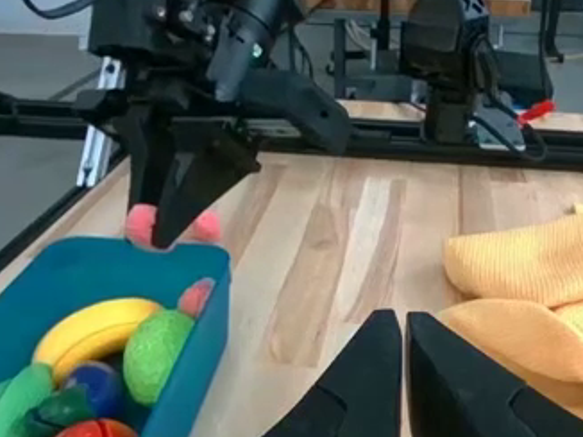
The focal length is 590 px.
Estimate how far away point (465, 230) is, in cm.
53.8
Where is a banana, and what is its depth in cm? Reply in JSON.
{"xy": [90, 335], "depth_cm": 35.6}
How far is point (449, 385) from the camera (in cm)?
7.6
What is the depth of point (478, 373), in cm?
8.0
